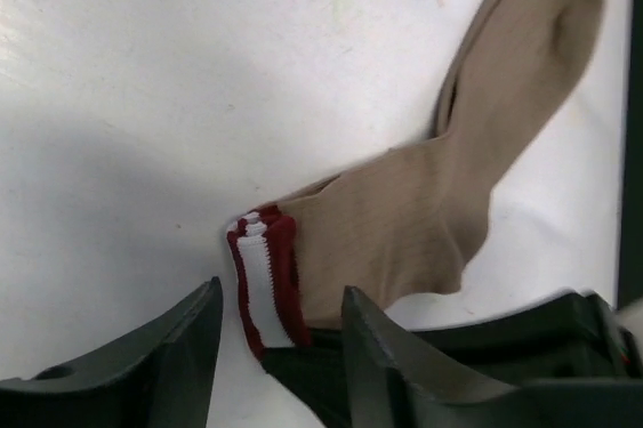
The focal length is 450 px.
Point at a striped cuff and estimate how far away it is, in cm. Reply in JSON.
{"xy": [262, 236], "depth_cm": 16.4}
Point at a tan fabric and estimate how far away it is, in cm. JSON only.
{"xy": [391, 228], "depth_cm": 22.5}
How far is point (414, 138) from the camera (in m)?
0.227
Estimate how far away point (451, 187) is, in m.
0.246
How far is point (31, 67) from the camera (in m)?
0.129
